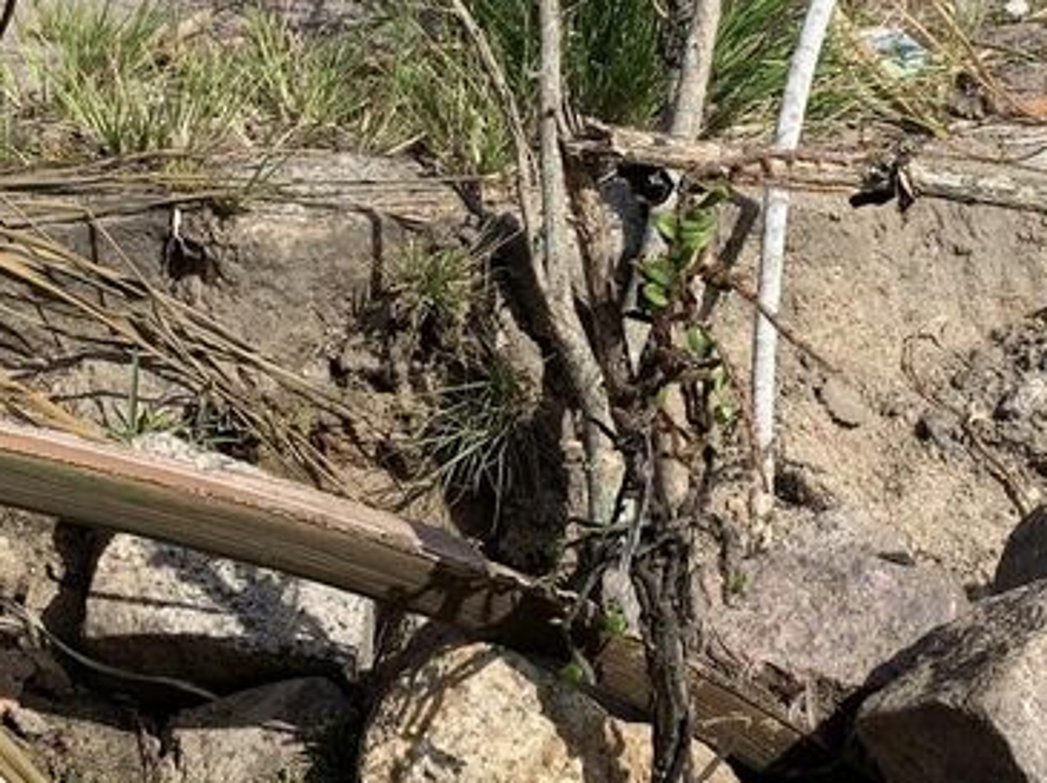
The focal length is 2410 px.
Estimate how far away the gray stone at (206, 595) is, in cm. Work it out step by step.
Opposite edges: (80, 618), (378, 620)
Real span ≈ 32.7 cm
Span in the image = sqrt((378 - 80)^2 + (620 - 618)^2) = 298 px
Depth = focal length * real span / span in the image = 2410 * 32.7 / 298 = 264.5 cm
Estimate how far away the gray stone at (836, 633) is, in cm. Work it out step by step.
Opposite edges: (743, 678), (897, 538)
Real span ≈ 23.1 cm
Span in the image = sqrt((897 - 743)^2 + (678 - 538)^2) = 208 px
Depth = focal length * real span / span in the image = 2410 * 23.1 / 208 = 267.6 cm
